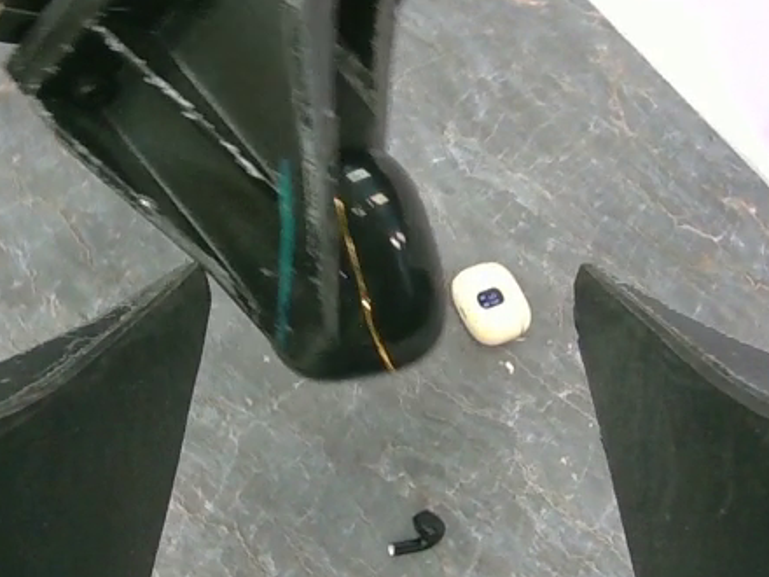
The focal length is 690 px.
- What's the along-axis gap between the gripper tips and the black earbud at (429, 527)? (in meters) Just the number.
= 0.017
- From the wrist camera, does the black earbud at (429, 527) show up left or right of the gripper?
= right
